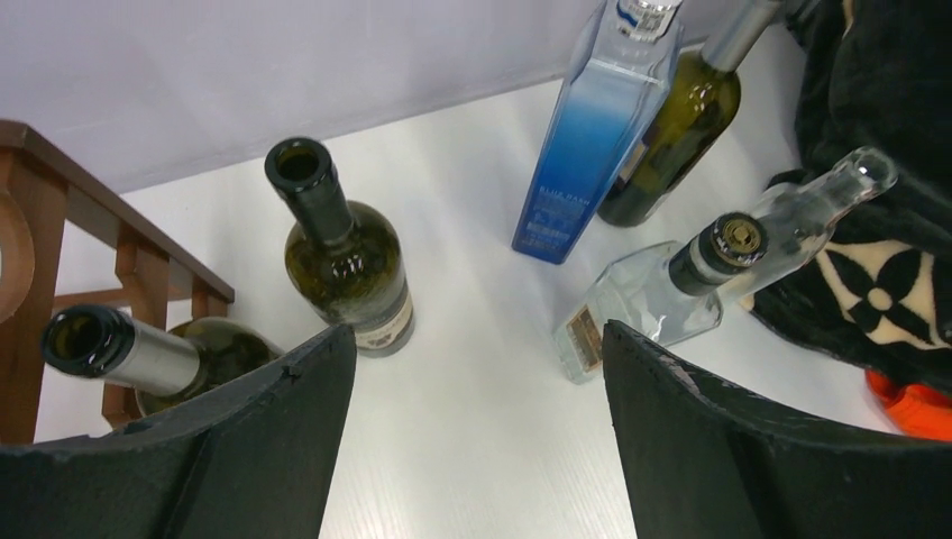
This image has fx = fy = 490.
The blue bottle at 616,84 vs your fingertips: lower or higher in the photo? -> Higher.
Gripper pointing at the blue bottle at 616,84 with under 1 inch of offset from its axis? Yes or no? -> No.
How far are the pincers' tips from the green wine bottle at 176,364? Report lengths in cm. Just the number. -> 17
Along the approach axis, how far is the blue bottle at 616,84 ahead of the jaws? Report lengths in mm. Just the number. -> 179
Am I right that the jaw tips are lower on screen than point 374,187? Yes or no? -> Yes.
